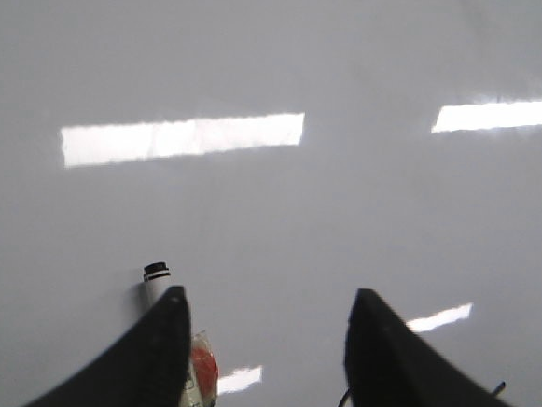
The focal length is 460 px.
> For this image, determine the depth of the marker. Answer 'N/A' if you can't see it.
0.276 m
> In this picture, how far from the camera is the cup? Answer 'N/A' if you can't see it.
N/A
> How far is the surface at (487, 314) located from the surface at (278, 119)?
0.235 m
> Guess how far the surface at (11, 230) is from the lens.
0.256 m
